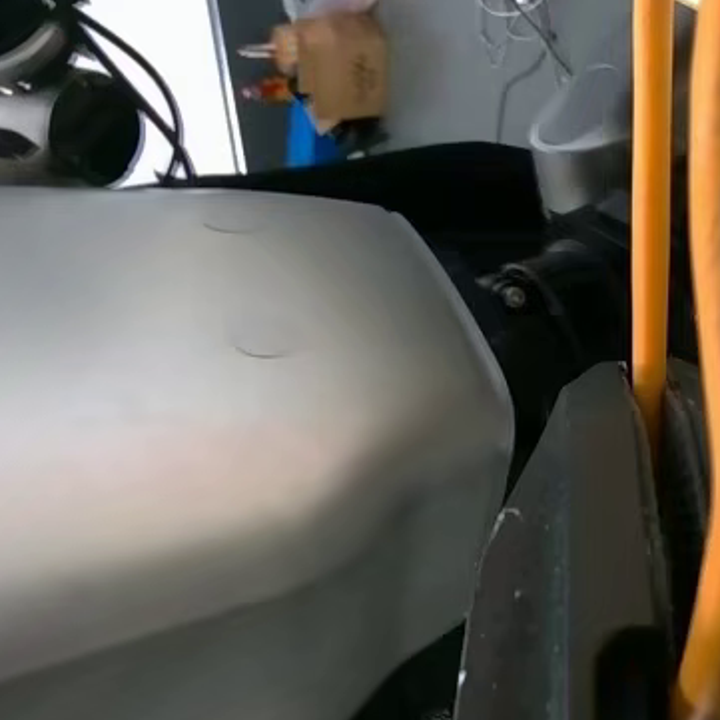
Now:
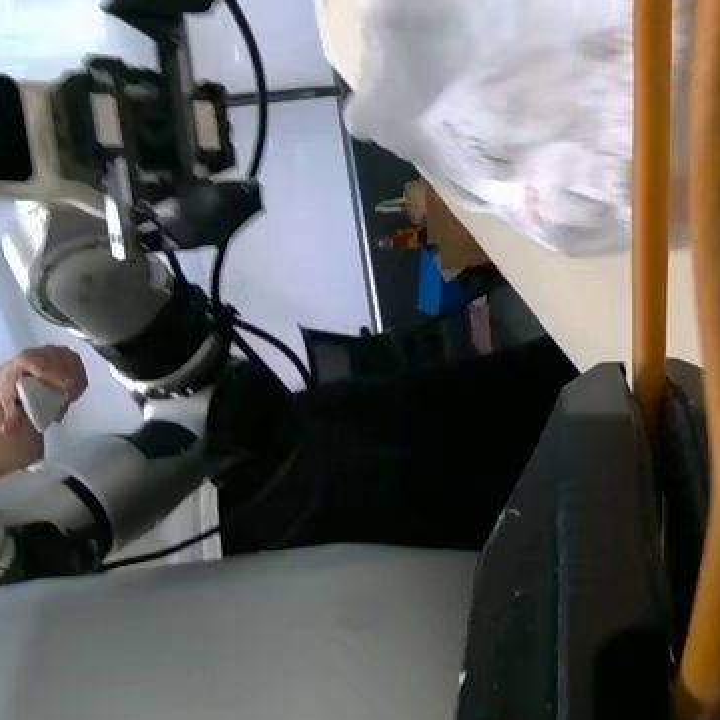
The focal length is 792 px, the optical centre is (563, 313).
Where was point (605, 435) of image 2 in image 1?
on the gripper
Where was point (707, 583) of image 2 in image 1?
on the gripper
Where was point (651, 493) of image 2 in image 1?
on the gripper
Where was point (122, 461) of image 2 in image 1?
out of view
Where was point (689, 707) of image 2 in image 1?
on the gripper
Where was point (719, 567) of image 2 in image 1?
on the gripper
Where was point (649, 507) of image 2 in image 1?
on the gripper
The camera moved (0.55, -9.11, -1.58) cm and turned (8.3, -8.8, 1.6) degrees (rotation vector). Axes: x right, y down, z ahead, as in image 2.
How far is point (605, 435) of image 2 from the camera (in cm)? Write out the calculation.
In image 1: it moves with the camera, so can't triangulate
Depth ≈ 7.3 cm
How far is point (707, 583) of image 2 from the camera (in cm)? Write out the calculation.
In image 1: it moves with the camera, so can't triangulate
Depth ≈ 6.0 cm
